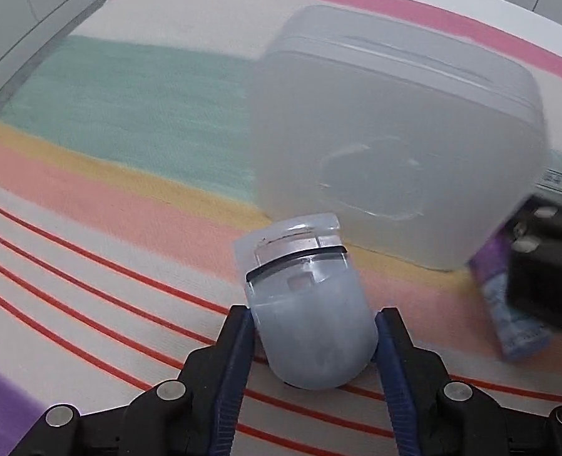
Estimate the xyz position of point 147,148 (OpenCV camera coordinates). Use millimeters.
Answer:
(-62, -36, 166)

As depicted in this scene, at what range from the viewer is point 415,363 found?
8.8 cm

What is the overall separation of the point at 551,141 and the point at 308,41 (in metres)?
0.17

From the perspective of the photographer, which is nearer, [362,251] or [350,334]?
[350,334]

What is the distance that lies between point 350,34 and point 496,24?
0.23 meters

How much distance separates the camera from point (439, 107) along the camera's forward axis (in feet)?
0.25

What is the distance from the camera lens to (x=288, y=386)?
0.398ft

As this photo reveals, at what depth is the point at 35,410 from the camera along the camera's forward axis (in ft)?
0.37

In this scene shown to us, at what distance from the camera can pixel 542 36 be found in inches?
8.75

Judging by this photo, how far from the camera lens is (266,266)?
11.7 centimetres

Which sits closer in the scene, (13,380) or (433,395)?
(433,395)

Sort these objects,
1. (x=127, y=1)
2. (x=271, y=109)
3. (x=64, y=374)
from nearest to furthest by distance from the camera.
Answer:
(x=271, y=109), (x=64, y=374), (x=127, y=1)

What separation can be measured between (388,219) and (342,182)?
0.02m

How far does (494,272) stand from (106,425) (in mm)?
127

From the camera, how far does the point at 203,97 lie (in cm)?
18.1

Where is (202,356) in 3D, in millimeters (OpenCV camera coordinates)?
(-20, 33, 93)

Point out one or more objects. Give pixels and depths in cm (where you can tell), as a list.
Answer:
- small translucent bluish plastic case (306, 299): 11.1 cm
- large frosted plastic box (394, 136): 9.0 cm
- purple-labelled packet (511, 311)

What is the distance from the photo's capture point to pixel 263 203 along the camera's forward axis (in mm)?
144
